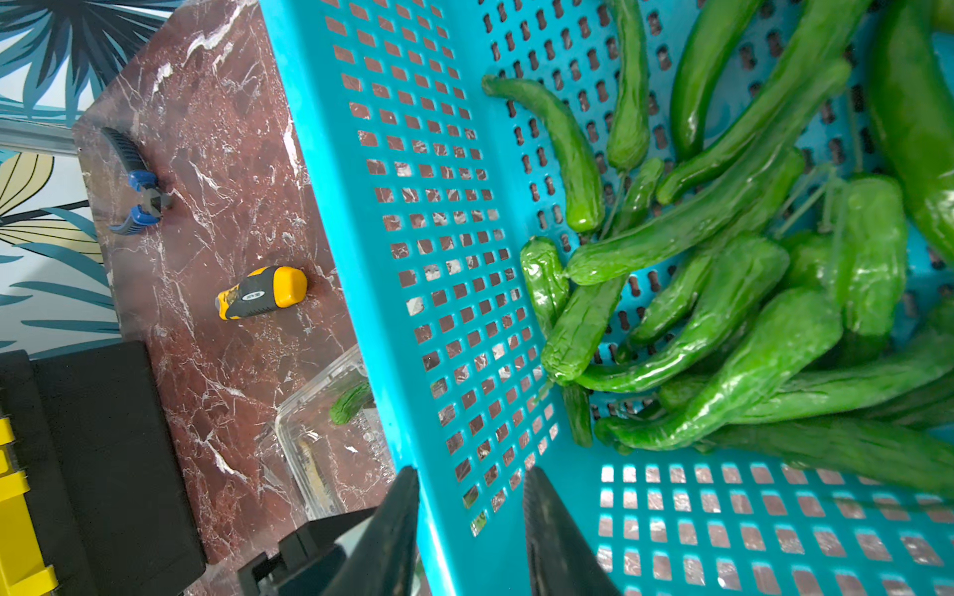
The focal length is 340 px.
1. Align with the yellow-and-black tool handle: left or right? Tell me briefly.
Left, no doubt.
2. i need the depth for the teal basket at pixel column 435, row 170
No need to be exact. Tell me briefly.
158 mm or so.
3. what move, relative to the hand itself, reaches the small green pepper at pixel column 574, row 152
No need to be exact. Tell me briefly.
Roughly 49 mm right, 72 mm up and 110 mm forward.
